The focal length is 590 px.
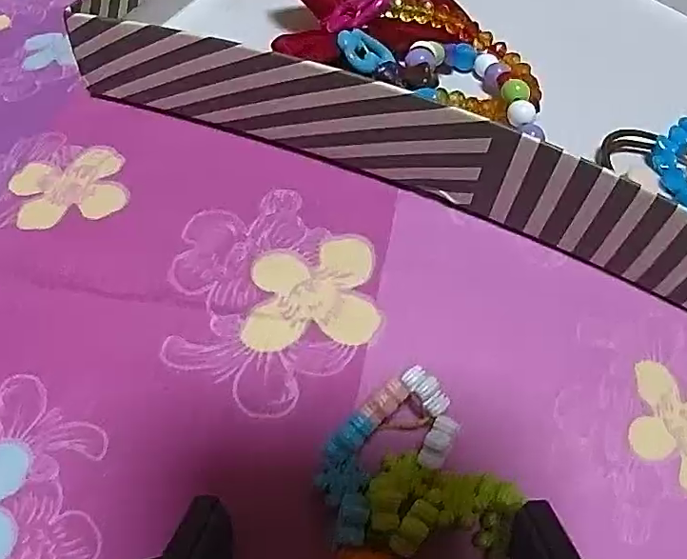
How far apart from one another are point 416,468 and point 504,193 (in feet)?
0.262

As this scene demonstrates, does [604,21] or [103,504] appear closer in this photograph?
[103,504]

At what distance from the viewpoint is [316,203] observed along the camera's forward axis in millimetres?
173

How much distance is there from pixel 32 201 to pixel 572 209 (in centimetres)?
16.3

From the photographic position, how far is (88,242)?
16.1 cm

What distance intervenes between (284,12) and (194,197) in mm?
106

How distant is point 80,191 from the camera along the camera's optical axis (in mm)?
173

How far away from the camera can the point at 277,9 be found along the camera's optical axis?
22.9 centimetres

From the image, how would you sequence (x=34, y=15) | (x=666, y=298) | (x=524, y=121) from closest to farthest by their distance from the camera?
(x=666, y=298)
(x=524, y=121)
(x=34, y=15)

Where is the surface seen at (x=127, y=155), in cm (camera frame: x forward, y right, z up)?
(18.2, -7.1, 4.2)

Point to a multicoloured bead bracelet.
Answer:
[415,531]

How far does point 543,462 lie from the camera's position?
13.2cm

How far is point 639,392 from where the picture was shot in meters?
0.144

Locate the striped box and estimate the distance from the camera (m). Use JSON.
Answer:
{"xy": [472, 150], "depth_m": 0.151}

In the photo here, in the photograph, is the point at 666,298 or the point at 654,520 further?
the point at 666,298

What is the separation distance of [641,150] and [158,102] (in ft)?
0.567

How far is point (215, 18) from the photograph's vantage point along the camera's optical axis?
224mm

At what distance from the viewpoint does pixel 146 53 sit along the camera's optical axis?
170 mm

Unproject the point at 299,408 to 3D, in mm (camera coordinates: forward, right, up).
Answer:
(137, -11, -30)
